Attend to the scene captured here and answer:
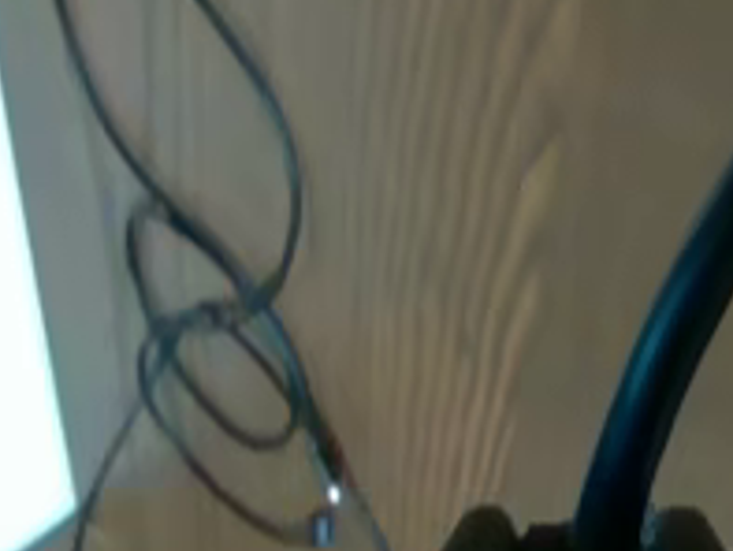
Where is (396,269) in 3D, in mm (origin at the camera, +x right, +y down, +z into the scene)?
(15, -3, 524)

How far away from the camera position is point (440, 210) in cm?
48.4

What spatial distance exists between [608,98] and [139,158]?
0.298 m

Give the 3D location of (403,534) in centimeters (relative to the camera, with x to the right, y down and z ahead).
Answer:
(2.2, 13.0, 63.4)

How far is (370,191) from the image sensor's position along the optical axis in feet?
1.670

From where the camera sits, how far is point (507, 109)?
42.9 centimetres

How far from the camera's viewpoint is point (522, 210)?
1.479 ft

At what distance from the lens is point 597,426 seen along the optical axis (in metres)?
0.484

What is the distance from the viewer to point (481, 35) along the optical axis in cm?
41.9

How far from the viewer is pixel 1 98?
2.262 ft

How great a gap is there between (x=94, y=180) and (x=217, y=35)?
0.165 metres

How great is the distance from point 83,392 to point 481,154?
0.442m

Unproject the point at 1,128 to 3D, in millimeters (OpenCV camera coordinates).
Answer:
(-196, -83, 706)

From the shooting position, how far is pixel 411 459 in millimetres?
594

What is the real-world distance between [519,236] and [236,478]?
1.064ft

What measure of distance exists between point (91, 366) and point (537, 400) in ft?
1.213

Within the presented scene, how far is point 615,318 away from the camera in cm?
44.5

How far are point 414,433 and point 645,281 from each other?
186 millimetres
